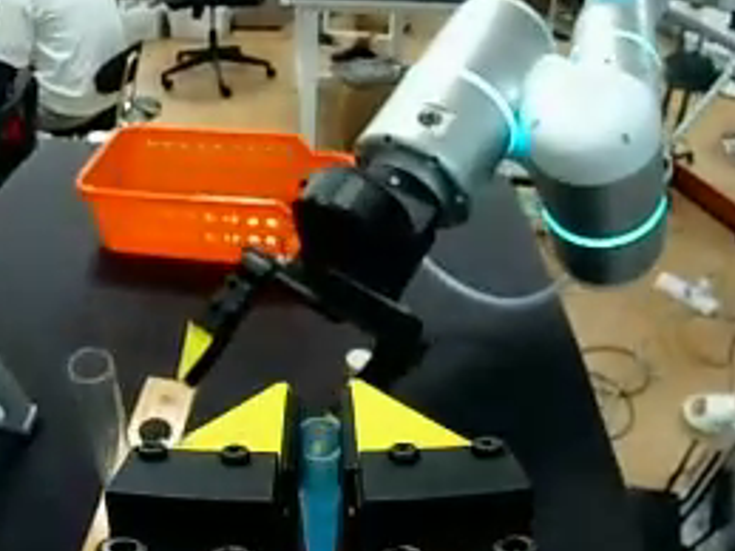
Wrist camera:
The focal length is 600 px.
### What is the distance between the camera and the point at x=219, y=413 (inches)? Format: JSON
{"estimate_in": 19}

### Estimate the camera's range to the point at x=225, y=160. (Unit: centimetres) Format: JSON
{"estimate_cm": 69}

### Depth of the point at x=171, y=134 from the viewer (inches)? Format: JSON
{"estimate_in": 26}

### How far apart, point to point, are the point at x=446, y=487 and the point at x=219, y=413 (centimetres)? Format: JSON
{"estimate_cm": 43}

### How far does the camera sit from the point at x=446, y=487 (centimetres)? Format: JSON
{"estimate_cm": 8}

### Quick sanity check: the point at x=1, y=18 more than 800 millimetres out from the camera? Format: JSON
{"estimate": true}

